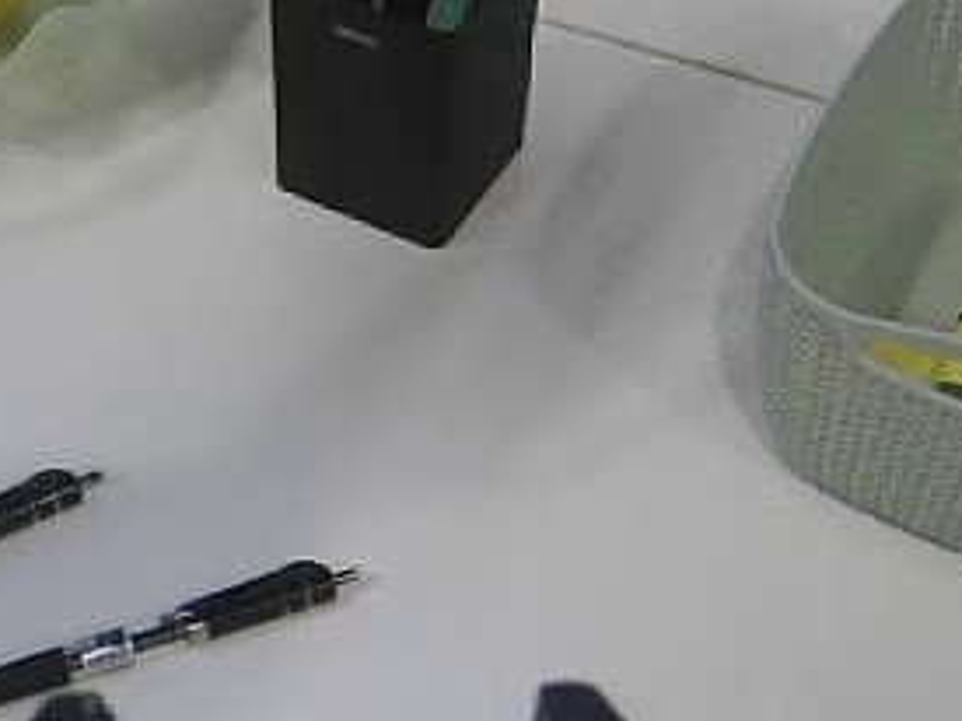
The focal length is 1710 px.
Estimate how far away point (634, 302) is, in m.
0.623
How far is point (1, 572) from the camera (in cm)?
54.9
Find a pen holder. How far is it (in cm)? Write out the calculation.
Pixel: (397, 110)
Edges: (273, 46), (531, 72)
Span in the image = √((531 − 273)² + (72 − 46)²) = 259 px
Real span ≈ 9.9 cm
Depth = focal length × real span / span in the image = 1710 × 9.9 / 259 = 65.4 cm
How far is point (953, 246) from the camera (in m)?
0.635
